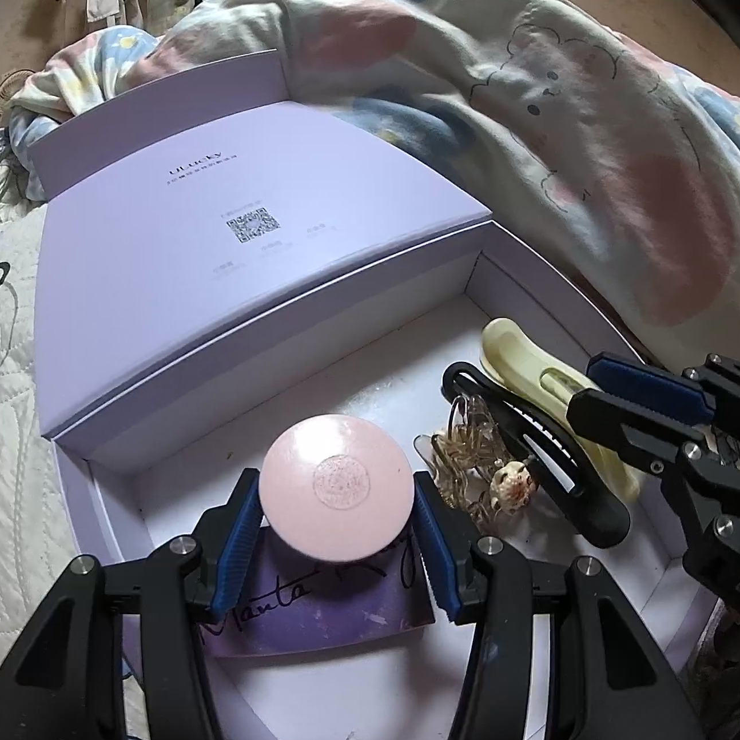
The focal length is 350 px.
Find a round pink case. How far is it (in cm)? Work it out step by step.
Position in the image: (338, 486)
Endpoints: (282, 434), (389, 541)
Apparent size = sqrt((389 - 282)^2 + (541 - 434)^2) = 151 px
Real size: about 4.7 cm
Depth = focal length * real size / apparent size = 350 * 4.7 / 151 = 10.9 cm
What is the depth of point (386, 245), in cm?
13.4
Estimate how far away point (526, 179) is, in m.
0.176
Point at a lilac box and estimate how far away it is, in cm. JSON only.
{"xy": [78, 492], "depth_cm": 9.6}
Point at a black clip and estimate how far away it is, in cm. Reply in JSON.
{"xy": [524, 435], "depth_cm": 12.4}
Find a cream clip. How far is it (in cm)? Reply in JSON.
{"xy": [524, 355], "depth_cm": 12.2}
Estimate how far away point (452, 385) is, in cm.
15.9
